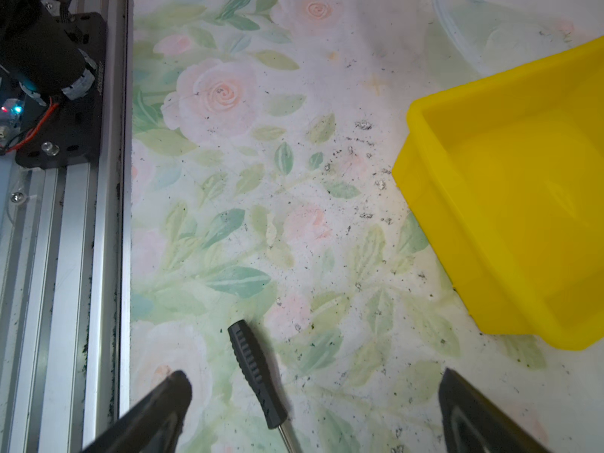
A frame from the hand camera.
What is the distance between the camera and pixel [183, 306]?
A. 0.447 m
B. 0.214 m
Answer:
B
Give the depth of pixel [359, 171] relative to the camera.
A. 0.256 m
B. 0.412 m
C. 0.664 m
Answer:
A
Who's farther from the camera here, pixel [259, 117] or pixel [466, 24]?
A. pixel [466, 24]
B. pixel [259, 117]
Answer:
A
I need to know if pixel [60, 139] is closer than 0.38 m to the camera.
A. Yes
B. No
Answer:
A
which of pixel [376, 228] and pixel [128, 131] does the camera see from farther away
A. pixel [376, 228]
B. pixel [128, 131]
Answer:
B
